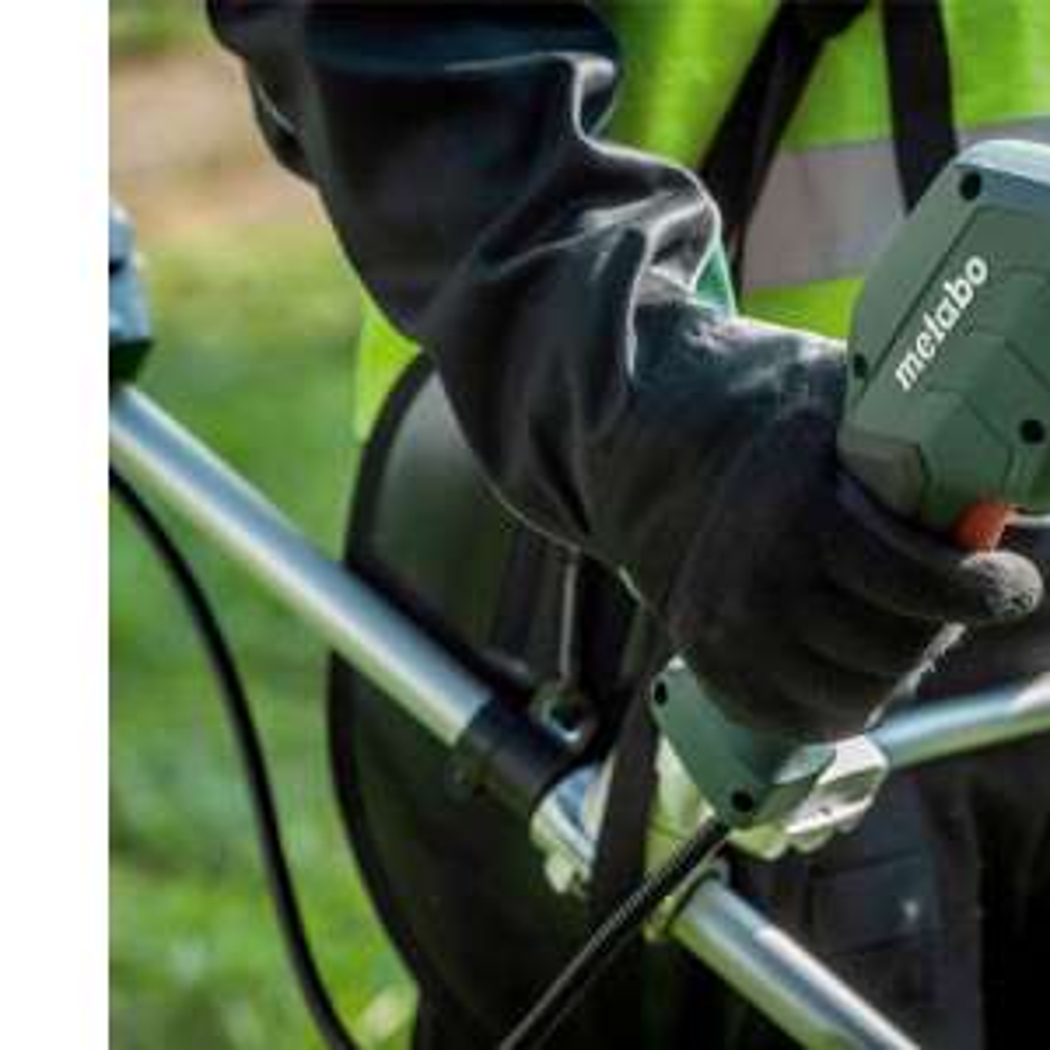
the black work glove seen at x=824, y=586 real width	97 millimetres.
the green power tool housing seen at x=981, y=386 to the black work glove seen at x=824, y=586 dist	98 millimetres.
